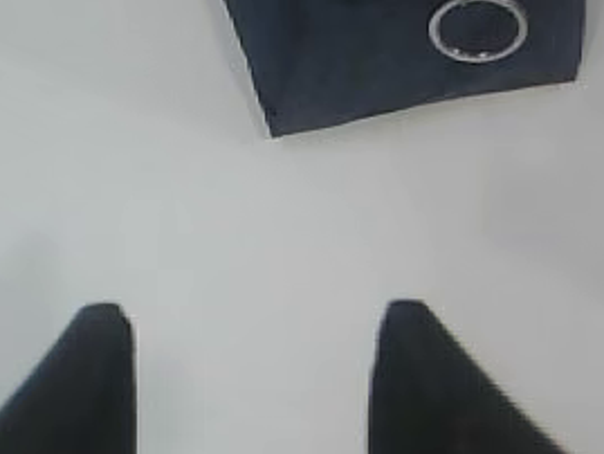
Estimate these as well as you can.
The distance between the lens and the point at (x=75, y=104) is 45.1 centimeters.
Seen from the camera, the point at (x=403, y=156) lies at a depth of 42.9 centimeters.
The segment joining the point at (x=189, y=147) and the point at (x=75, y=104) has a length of 5.4 centimeters.
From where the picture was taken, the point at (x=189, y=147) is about 43.7 centimeters away.
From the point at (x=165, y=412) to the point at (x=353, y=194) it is 10.7 centimeters.
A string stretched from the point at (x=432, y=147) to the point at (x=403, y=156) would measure 1.2 centimeters.
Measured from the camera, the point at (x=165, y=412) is 38.5 centimeters away.
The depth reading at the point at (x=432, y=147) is 43.0 centimeters.
